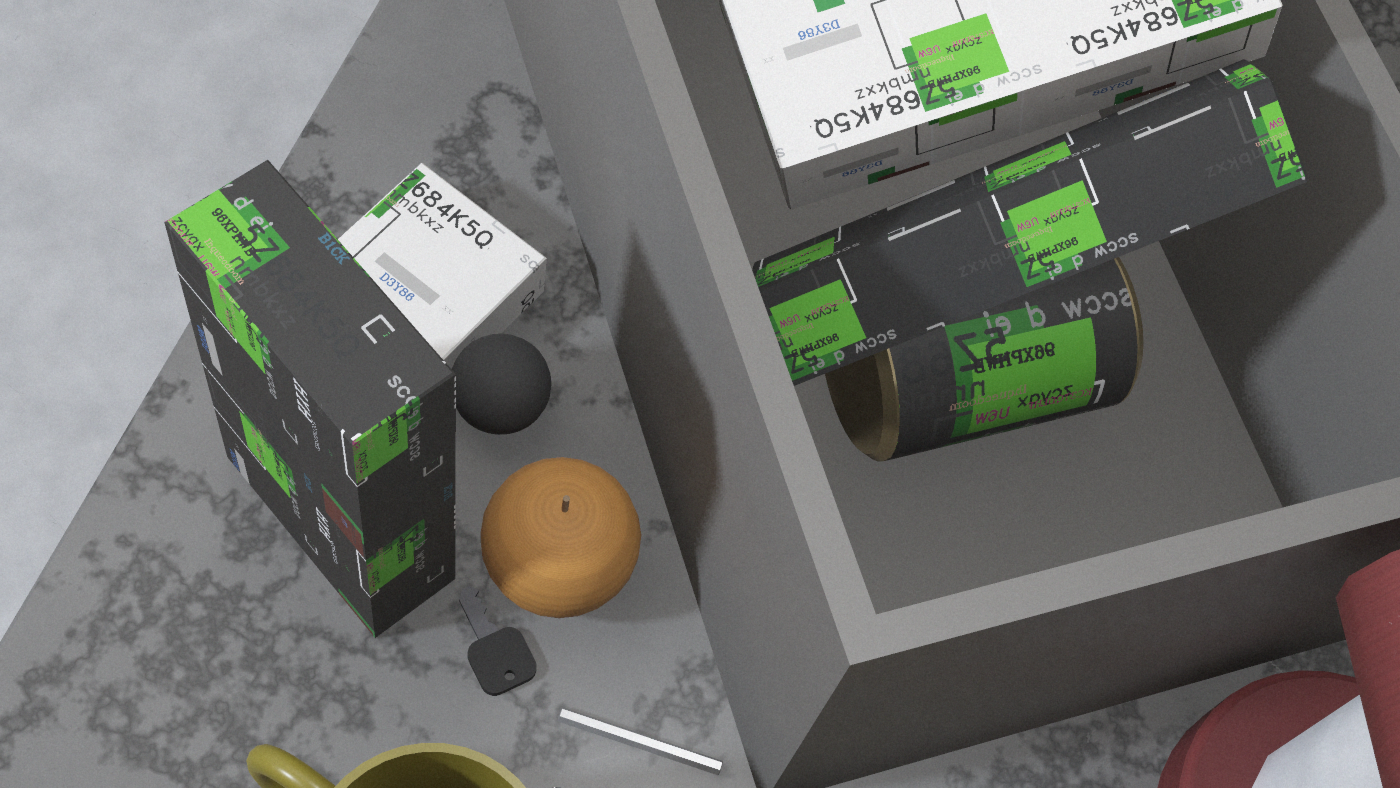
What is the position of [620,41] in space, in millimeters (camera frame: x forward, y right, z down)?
(635, -27, -121)

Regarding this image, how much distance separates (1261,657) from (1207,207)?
0.198m

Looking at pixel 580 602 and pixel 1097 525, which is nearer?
pixel 580 602

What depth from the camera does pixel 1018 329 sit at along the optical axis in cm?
70.0

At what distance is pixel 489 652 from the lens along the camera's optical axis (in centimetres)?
69.3

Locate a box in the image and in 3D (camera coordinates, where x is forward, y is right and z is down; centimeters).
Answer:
(323,394), at (54.1, -11.1, 0.0)

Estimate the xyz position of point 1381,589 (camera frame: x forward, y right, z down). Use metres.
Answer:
(0.553, 0.204, 0.059)

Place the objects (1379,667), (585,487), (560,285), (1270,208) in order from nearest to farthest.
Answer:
(1379,667)
(585,487)
(1270,208)
(560,285)

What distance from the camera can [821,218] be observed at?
796 millimetres

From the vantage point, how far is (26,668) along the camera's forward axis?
2.208 feet

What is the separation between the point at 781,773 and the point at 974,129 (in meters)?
0.234

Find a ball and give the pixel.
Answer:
[501, 384]

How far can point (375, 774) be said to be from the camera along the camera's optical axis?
1.973ft

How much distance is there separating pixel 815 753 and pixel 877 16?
255 millimetres

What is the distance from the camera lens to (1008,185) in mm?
632

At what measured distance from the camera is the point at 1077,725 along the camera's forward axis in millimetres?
712

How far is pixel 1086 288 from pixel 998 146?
0.136 m

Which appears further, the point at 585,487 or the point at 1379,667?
the point at 585,487

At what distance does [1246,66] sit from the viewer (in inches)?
25.21
